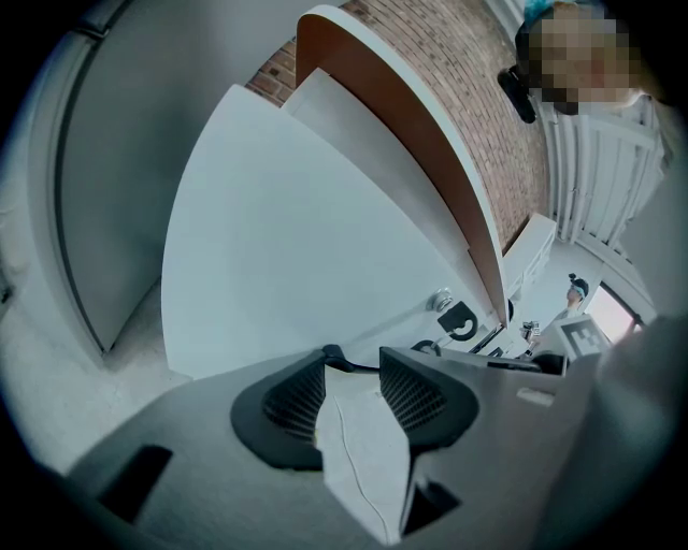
**Tell me how far into the scene the spot at x=459, y=161 sits, measured from the camera. (in inches) Leave out the unit.**
3.9

**Kindly provide the distance between the spot at x=404, y=211 and the spot at x=459, y=161. (in inches) Leave out the unit.**
3.2

**Please compare the spot at x=407, y=140 and the spot at x=425, y=218 and say which is nearer to the camera.**
spot at x=407, y=140

**The spot at x=400, y=144 further away than the spot at x=404, y=211?**
No.

